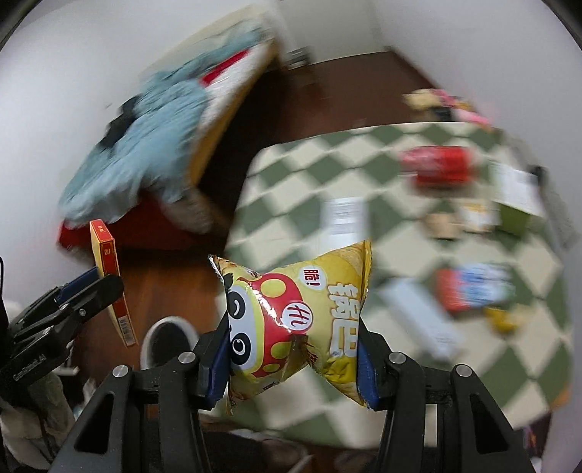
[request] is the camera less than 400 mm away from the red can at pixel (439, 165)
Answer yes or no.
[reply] Yes.
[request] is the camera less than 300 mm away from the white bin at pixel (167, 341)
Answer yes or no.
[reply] No.
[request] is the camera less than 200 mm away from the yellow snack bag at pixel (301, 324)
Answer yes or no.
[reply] Yes.
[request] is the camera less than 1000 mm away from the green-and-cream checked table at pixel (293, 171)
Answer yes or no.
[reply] Yes.
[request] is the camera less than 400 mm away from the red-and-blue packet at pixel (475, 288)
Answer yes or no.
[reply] Yes.
